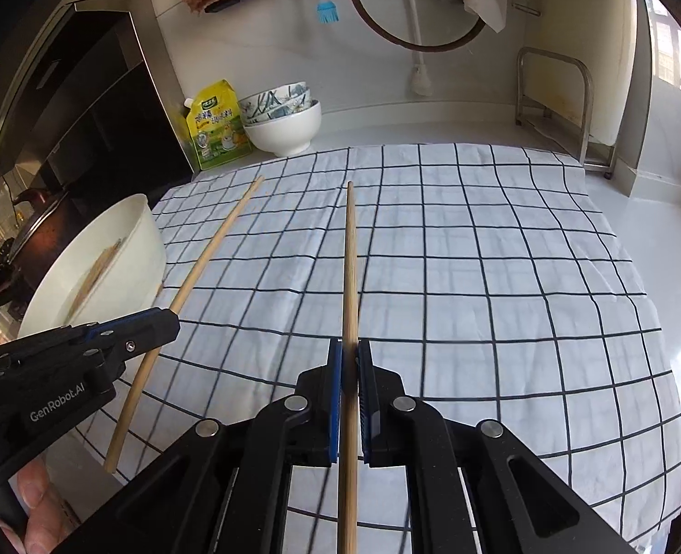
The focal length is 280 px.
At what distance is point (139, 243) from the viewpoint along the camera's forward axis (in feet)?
0.731

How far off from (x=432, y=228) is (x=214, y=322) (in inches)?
8.18

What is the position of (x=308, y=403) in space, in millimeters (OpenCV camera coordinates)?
(-9, 36, 75)

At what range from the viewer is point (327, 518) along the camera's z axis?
4.23 inches

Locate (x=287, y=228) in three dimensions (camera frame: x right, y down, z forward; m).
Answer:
(-0.055, -0.051, 0.286)

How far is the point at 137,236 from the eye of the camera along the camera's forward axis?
0.220m

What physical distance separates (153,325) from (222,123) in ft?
1.646

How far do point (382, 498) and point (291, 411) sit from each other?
0.305 ft

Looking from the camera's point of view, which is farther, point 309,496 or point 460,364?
point 460,364

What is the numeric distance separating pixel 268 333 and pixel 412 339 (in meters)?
0.103

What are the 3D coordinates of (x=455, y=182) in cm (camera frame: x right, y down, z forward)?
(12.9, -10.8, 28.6)

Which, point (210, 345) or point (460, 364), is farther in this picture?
point (210, 345)

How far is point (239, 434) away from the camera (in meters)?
0.068

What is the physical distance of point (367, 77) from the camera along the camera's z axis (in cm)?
41.2

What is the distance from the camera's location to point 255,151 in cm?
50.7

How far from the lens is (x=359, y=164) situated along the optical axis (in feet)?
1.108

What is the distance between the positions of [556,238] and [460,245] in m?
0.100

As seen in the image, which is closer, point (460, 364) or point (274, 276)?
point (460, 364)

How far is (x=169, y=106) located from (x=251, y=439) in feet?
1.954

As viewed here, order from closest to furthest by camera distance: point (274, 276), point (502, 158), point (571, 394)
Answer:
point (571, 394)
point (274, 276)
point (502, 158)

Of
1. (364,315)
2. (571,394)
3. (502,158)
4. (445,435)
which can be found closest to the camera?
(445,435)

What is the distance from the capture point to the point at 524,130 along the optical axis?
38.1 centimetres

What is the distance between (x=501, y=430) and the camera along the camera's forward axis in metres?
0.059
